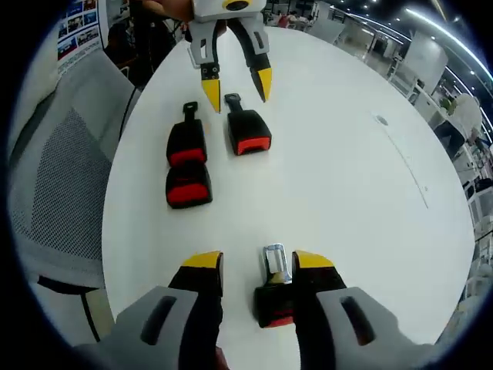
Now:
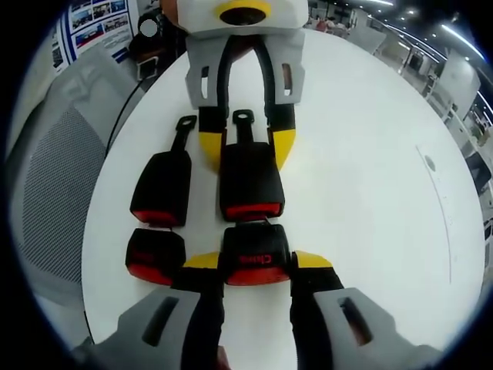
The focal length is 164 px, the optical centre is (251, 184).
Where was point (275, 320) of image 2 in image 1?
[282, 216]
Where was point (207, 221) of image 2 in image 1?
[221, 159]
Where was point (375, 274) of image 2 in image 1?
[346, 186]
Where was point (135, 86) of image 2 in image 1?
[134, 86]
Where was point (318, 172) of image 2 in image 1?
[288, 126]
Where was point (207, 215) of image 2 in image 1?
[220, 156]
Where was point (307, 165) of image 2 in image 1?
[280, 123]
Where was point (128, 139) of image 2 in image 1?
[139, 124]
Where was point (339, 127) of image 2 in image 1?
[299, 100]
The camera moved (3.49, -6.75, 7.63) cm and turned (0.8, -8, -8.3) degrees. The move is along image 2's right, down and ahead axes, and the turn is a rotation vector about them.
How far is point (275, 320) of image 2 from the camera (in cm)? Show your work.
In image 1: (282, 216)
Lens distortion: too large to triangulate
Depth by eye ≈ 10.1 cm
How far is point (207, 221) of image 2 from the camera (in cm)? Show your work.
In image 1: (221, 159)
Lens distortion: small
With the camera's turn undone = (221, 159) rotated by (-0.8, 8, 8.3) degrees = (248, 159)
Disparity in y = 159 − 221 = -62 px
Pixels from centre = 159 − 184 = -25 px
Depth = (focal length × move down − pixels from centre × move ahead) / disparity = (164 × (-6.75) − (-25) × 7.63) / (-62) = (-1107 − (-190.75)) / (-62) = -916.25 / (-62) = 14.8 cm
